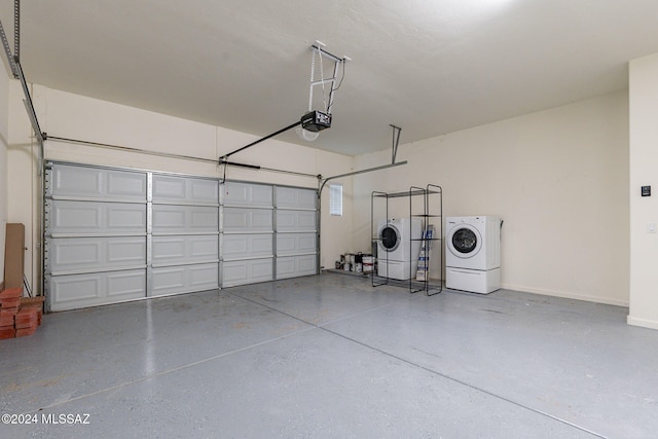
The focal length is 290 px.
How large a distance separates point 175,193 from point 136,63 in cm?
225

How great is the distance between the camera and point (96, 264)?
4.43 metres

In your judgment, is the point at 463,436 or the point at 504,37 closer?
the point at 463,436

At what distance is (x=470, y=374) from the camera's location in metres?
2.33

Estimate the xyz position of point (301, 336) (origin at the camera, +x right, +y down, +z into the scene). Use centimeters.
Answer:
(-29, 126, 316)

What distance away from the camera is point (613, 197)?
4.30 metres

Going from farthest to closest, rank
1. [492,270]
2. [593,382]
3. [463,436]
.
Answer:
[492,270], [593,382], [463,436]

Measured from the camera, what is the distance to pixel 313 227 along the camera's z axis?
23.6 ft

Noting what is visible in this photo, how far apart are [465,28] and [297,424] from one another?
11.7 feet

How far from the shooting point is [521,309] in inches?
160

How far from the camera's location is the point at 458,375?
232 cm

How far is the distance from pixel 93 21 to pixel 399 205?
612 cm

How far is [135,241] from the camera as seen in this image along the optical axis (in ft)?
15.6

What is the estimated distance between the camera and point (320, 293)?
5.21 metres

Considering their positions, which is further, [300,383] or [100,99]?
[100,99]

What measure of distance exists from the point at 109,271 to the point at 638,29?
23.4ft

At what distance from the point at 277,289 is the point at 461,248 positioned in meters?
3.44

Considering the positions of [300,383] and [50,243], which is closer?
[300,383]

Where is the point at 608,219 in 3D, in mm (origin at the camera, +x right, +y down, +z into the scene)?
(4130, 0, 4340)

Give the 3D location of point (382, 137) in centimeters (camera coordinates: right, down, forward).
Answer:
(119, -181, 644)

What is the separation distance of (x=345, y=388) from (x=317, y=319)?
1627 millimetres

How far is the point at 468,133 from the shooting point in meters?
5.86

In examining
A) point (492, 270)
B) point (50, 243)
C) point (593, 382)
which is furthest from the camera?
point (492, 270)
